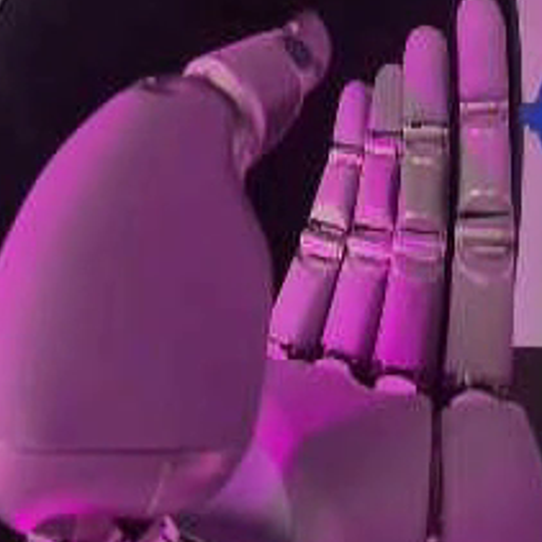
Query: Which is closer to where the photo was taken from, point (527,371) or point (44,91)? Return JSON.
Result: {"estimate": "point (527,371)"}
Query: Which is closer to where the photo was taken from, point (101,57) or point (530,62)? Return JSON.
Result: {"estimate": "point (530,62)"}
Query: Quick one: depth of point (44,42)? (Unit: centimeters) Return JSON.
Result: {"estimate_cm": 68.3}
